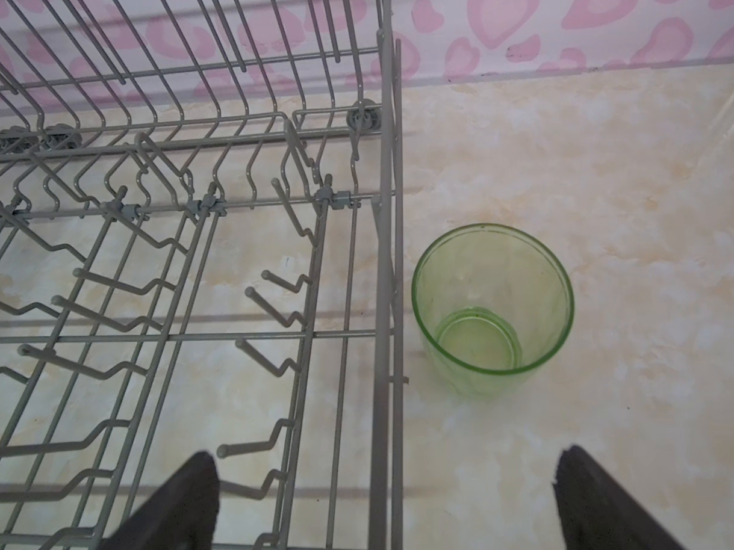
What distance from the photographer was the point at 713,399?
25.5cm

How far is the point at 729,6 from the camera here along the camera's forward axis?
1.255 feet

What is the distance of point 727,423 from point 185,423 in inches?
13.92

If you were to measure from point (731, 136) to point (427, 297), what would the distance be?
0.345 metres

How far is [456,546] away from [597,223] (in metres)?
0.248

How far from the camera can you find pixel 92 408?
0.309 meters

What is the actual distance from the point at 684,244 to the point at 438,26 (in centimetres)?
31.1

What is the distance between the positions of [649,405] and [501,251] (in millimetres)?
136

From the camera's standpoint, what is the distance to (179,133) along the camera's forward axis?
1.434 feet

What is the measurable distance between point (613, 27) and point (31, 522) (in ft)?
2.097

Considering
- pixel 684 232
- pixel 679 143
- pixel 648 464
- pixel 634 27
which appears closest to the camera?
pixel 648 464

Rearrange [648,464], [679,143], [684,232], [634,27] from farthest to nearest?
[634,27]
[679,143]
[684,232]
[648,464]

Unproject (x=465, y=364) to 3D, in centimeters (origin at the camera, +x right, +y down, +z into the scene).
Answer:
(4.8, 4.0, 19.7)

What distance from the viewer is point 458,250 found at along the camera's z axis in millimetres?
243

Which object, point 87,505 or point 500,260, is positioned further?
point 87,505

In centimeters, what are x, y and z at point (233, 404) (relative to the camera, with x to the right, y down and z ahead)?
(-9.4, 8.5, 29.7)

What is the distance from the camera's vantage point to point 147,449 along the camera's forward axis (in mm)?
260

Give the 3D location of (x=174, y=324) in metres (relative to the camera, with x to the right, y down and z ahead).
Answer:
(-0.152, 0.035, 0.333)

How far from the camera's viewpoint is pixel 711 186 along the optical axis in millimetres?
330

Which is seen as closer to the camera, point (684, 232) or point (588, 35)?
point (684, 232)

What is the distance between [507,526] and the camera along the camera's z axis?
0.241 m

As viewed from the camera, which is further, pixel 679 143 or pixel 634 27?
pixel 634 27

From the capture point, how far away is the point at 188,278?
352mm
